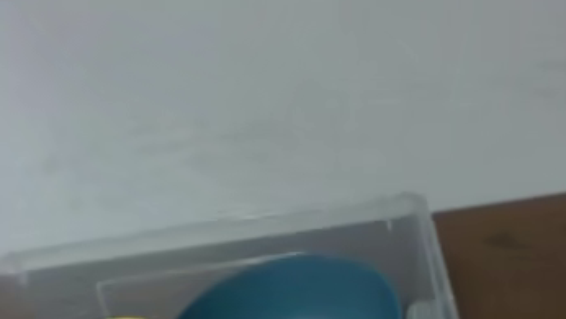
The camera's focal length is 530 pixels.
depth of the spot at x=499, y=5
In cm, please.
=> 51.2 cm
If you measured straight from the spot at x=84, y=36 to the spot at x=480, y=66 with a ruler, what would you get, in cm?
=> 41.8 cm
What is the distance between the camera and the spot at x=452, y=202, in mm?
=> 602 mm
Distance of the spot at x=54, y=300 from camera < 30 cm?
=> No
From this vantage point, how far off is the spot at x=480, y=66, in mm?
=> 536 mm
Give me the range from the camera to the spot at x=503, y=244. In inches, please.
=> 20.6 in
